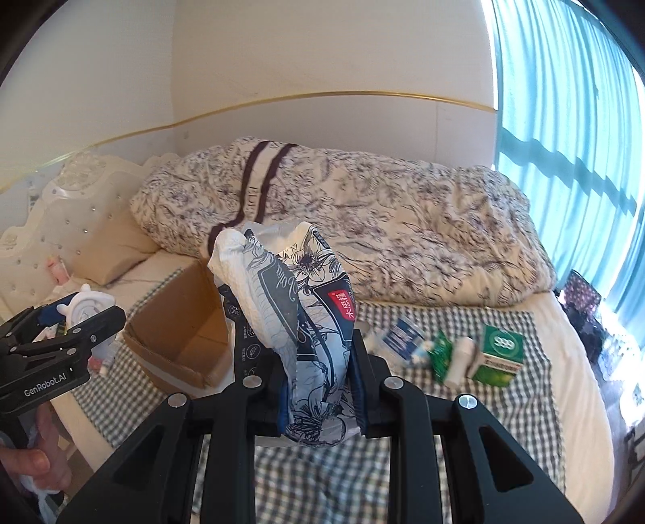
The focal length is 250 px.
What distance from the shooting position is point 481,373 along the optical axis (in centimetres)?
35.3

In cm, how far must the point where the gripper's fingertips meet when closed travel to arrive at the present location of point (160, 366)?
30.2

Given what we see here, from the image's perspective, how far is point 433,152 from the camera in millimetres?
1064

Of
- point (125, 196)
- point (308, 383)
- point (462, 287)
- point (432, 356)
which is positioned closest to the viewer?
point (308, 383)

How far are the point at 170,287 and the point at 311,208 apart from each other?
0.525 m

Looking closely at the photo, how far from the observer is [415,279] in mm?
551

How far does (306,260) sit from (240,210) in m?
0.850

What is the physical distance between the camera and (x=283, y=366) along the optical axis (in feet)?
0.288

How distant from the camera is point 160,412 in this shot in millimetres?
54

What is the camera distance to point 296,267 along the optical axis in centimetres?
11.7

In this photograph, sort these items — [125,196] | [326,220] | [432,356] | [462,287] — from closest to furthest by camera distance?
1. [432,356]
2. [462,287]
3. [326,220]
4. [125,196]

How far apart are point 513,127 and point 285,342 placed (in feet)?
5.041

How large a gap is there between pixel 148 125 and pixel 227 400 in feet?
6.206

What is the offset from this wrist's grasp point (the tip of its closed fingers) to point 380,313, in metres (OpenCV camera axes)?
(0.132, 0.062, 0.423)

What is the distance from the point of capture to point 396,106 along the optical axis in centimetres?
100.0

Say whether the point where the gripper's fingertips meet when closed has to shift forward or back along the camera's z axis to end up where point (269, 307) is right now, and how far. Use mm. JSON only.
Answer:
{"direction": "back", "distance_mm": 28}

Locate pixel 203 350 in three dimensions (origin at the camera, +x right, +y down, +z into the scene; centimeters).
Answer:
(-25.6, 17.2, 47.3)

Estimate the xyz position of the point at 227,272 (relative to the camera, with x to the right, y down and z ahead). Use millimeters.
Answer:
(-43, 1, 107)

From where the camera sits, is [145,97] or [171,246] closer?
[171,246]

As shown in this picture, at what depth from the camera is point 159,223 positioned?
0.796 m

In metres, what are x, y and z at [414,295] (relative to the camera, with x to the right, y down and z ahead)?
(0.214, 0.058, 0.549)

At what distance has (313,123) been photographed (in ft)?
3.803

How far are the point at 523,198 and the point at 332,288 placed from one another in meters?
1.002

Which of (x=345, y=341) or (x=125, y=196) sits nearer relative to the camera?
(x=345, y=341)

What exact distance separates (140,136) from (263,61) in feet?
3.036

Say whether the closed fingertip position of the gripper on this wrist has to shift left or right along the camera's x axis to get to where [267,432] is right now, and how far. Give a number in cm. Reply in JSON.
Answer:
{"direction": "left", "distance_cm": 1.8}

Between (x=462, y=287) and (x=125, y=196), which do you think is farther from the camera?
(x=125, y=196)
